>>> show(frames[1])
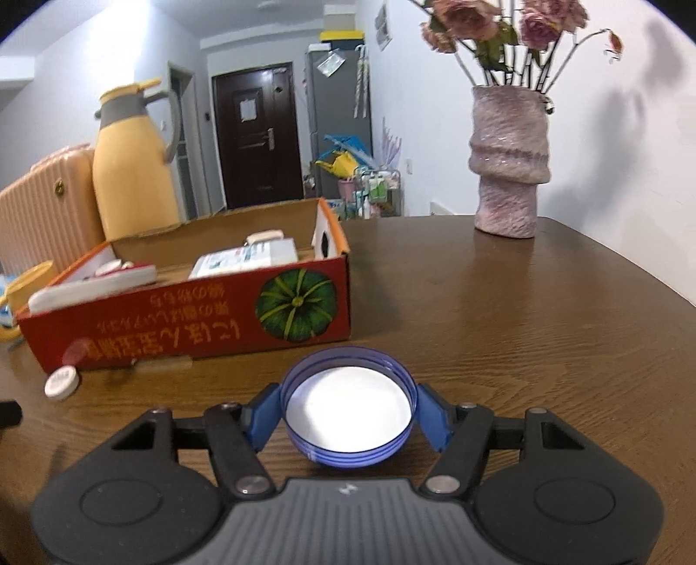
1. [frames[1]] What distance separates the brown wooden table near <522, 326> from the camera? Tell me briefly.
The brown wooden table near <522, 326> sits about 10.1 in away.
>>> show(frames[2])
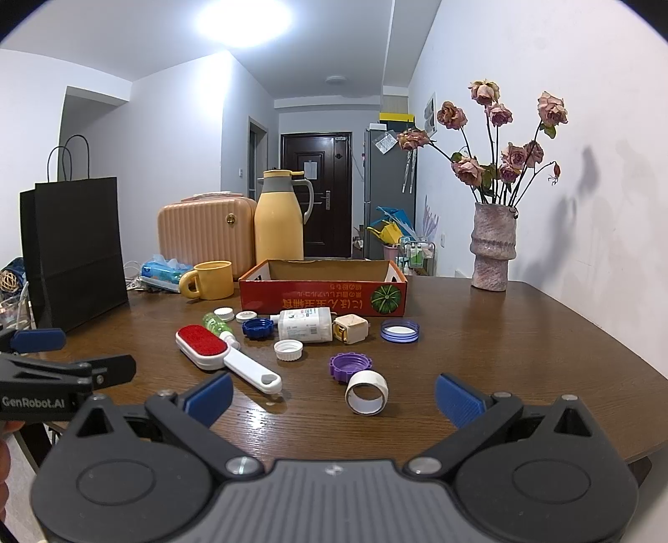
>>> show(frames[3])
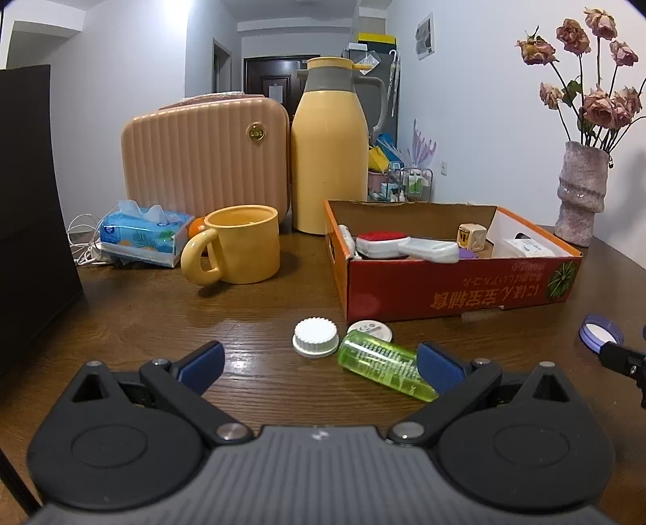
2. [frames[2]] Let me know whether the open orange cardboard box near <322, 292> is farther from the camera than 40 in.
Nope.
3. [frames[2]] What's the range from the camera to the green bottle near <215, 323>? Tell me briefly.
I'd say 19.4 in.
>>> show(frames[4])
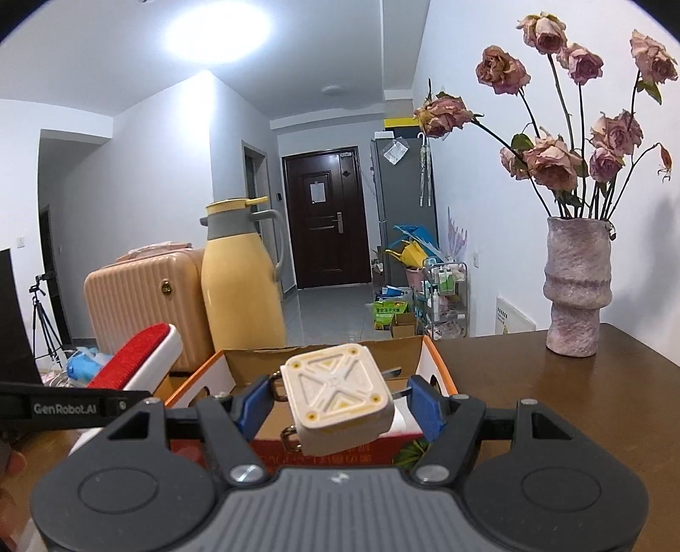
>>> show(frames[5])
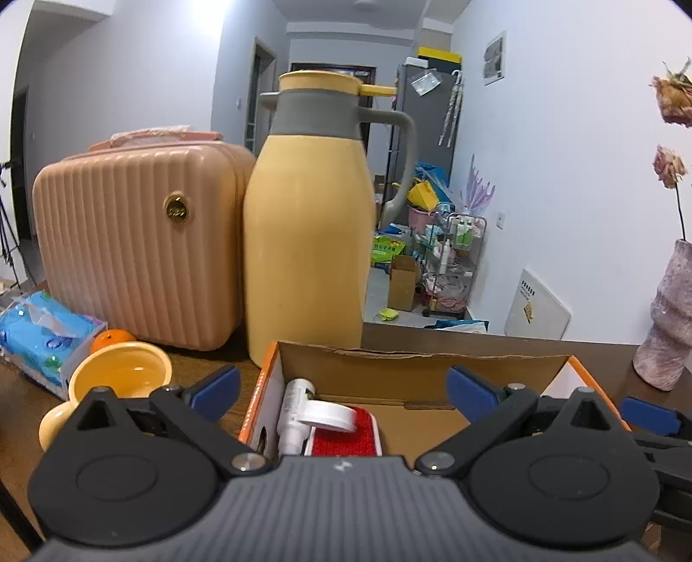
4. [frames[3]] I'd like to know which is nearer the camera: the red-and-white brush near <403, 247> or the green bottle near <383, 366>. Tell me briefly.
The green bottle is nearer.
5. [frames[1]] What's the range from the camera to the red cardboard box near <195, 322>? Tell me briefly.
It's 8.8 in away.
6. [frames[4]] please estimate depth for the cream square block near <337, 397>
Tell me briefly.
Around 4.7 in.
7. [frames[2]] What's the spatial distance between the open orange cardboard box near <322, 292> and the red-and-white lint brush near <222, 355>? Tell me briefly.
That's roughly 9.9 in.
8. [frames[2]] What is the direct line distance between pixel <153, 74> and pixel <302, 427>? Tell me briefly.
About 162.9 in, straight-line.
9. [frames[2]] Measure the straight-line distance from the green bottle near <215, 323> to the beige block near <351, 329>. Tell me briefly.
I get 8.9 in.
